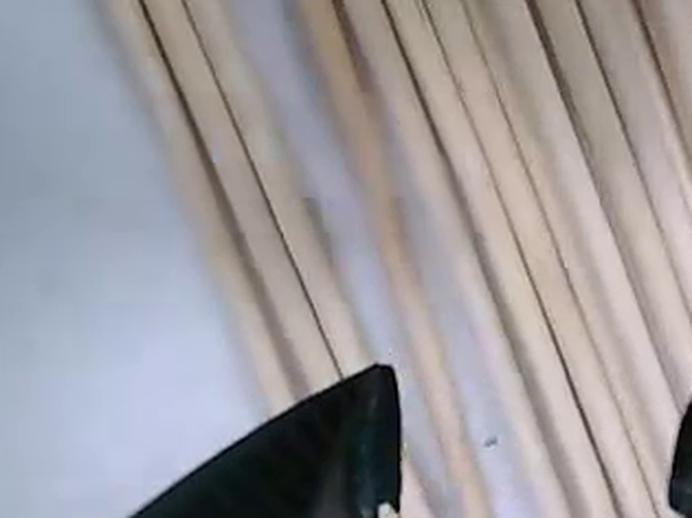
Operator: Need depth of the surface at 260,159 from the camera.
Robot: Along the camera's viewing axis, the surface at 260,159 is 167 millimeters out.
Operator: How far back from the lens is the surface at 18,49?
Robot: The surface at 18,49 lies at roughly 164 millimeters from the camera.
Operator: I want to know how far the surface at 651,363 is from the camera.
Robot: The distance from the camera to the surface at 651,363 is 173 millimeters.
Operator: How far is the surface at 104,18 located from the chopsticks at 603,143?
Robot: The distance from the surface at 104,18 to the chopsticks at 603,143 is 85 millimeters.
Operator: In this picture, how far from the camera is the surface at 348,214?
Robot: The distance between the lens and the surface at 348,214 is 170 millimeters.
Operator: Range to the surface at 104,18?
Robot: The picture puts the surface at 104,18 at a depth of 163 millimeters.
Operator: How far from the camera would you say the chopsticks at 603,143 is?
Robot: The z-distance from the camera to the chopsticks at 603,143 is 166 millimeters.
